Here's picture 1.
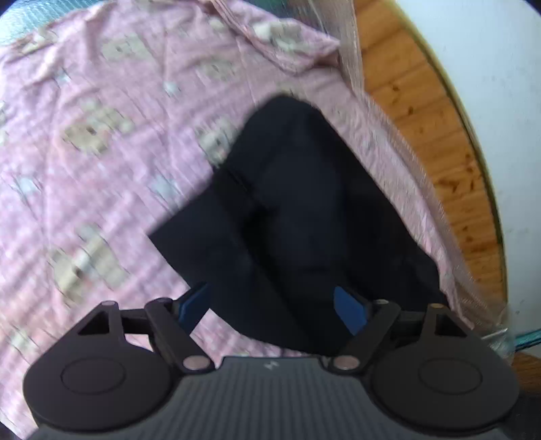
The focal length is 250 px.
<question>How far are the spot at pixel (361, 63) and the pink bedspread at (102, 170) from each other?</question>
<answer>54.1 cm</answer>
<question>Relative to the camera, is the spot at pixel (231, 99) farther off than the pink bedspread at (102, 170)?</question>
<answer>Yes</answer>
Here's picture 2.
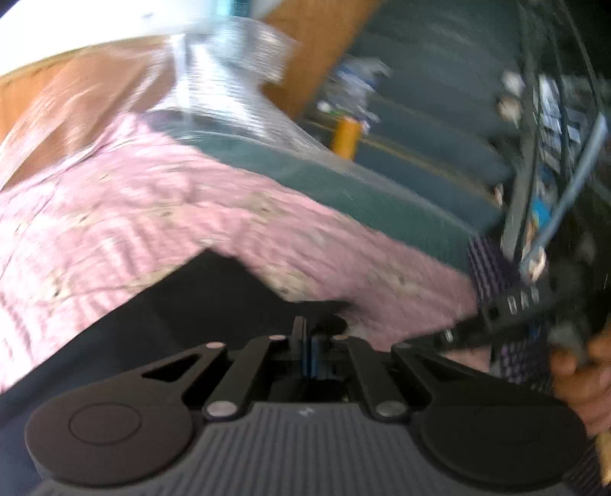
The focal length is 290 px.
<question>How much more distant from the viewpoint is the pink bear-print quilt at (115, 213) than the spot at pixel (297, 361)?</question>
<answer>27.1 cm</answer>
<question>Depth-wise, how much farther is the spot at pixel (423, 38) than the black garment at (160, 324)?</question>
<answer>85.1 cm</answer>
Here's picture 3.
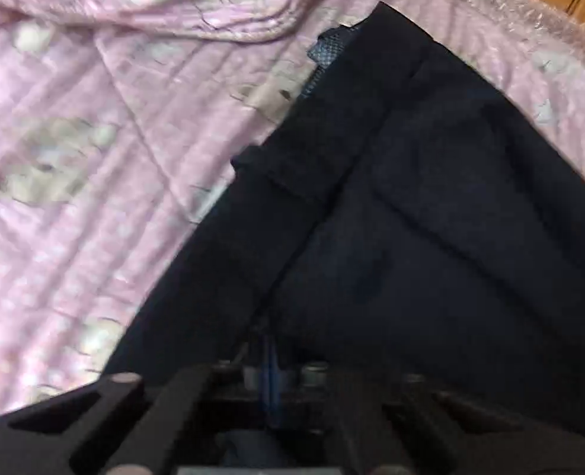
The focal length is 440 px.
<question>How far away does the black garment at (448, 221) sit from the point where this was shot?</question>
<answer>21.3 cm</answer>
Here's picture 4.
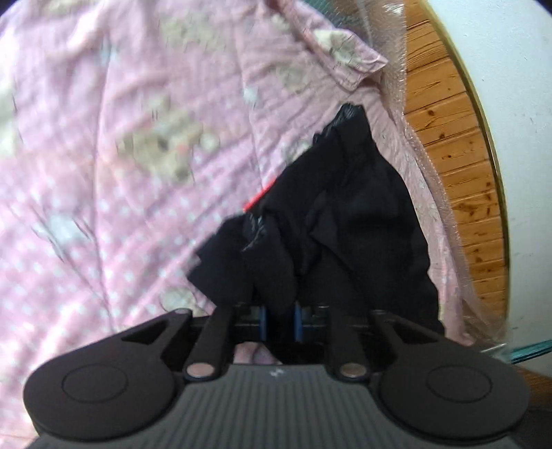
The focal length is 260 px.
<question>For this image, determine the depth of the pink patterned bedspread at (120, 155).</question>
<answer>12.6 cm</answer>
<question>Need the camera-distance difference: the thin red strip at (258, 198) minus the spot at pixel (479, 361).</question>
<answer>13.6 cm</answer>
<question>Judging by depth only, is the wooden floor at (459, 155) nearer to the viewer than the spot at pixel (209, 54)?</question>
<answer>No</answer>
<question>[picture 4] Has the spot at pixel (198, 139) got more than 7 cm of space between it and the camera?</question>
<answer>Yes</answer>
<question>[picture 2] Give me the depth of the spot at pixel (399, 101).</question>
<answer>131.7 cm</answer>
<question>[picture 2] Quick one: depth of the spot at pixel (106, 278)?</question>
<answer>28.0 cm</answer>
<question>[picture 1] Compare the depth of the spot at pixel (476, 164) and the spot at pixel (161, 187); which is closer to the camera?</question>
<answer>The spot at pixel (161, 187)</answer>
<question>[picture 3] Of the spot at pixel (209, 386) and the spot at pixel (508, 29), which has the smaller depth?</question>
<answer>The spot at pixel (209, 386)</answer>
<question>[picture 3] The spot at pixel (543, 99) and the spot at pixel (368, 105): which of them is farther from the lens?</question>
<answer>The spot at pixel (543, 99)</answer>
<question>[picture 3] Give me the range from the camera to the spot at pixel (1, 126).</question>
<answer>20.5 cm</answer>
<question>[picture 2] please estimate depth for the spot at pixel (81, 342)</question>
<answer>20.8 cm</answer>
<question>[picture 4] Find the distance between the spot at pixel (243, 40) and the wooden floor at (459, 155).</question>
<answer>58.9 cm</answer>
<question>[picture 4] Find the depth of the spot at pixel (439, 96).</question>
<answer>45.8 cm</answer>
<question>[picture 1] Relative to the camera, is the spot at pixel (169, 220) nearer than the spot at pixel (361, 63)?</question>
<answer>Yes</answer>
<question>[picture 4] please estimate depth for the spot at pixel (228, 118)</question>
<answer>19.2 cm</answer>
